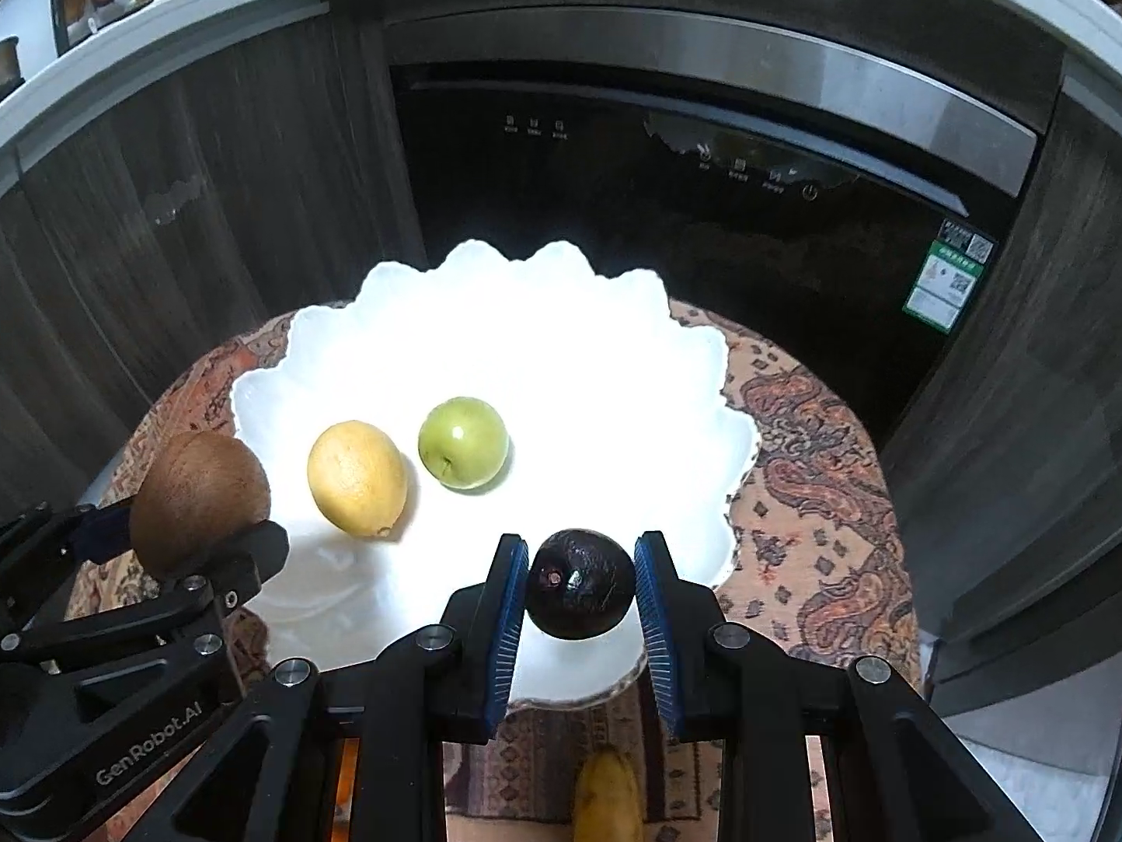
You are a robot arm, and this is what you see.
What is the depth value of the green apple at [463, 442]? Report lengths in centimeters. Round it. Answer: 23 cm
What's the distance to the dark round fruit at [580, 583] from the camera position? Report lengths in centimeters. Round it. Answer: 11 cm
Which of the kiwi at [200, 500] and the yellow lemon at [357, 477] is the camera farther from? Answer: The yellow lemon
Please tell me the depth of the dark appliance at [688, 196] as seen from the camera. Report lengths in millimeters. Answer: 352 mm
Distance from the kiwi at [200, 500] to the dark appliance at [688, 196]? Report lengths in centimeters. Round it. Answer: 38 cm
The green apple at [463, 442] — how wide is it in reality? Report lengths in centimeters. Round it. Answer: 5 cm
